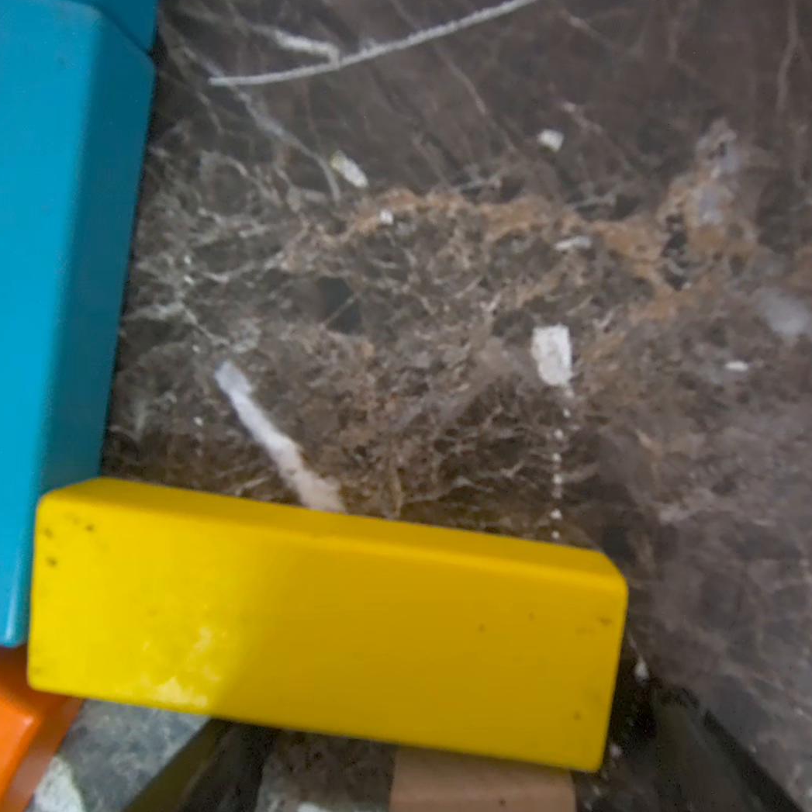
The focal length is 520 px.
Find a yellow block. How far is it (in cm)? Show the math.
Position in the image: (248, 611)
Edges: (32, 579), (615, 665)
Size in pixels = sqrt((615 - 32)^2 + (665 - 579)^2) = 589 px
True size ≈ 8.9 cm
Depth = focal length * true size / size in pixels = 520 * 8.9 / 589 = 7.9 cm
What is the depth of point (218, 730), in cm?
8.2
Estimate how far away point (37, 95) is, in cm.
7.3
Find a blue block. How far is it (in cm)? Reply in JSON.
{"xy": [15, 81], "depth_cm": 7.2}
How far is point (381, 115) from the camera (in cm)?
8.7
